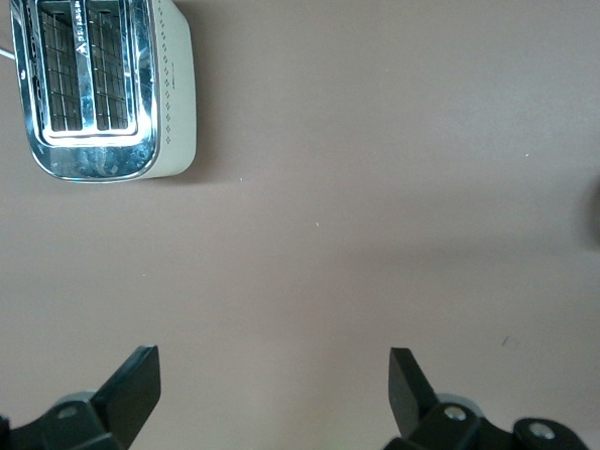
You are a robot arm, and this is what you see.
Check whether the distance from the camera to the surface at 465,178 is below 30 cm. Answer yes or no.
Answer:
no
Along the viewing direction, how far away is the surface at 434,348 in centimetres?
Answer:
65.8
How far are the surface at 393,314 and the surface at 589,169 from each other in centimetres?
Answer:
38.2
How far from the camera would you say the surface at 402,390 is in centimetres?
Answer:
13.1
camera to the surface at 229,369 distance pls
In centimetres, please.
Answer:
66.8
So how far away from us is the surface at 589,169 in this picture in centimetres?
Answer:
60.7
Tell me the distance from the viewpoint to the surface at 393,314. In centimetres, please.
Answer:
64.9
